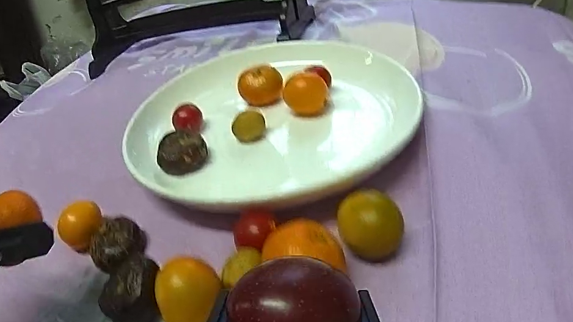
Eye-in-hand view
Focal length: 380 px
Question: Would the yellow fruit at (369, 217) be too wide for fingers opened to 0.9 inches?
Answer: yep

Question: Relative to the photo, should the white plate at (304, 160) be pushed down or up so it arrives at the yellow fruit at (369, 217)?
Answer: down

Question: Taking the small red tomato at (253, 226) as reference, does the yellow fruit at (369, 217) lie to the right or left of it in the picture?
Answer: right

